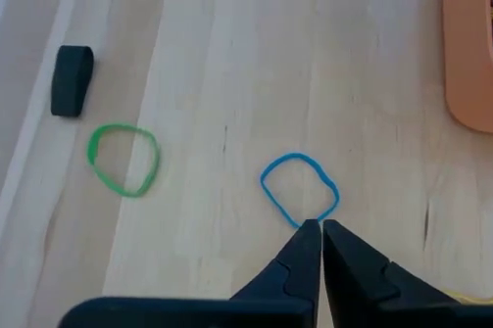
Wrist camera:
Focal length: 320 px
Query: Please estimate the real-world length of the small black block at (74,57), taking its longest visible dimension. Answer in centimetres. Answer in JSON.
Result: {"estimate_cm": 5.8}
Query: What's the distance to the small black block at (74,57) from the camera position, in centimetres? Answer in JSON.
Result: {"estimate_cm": 25.2}
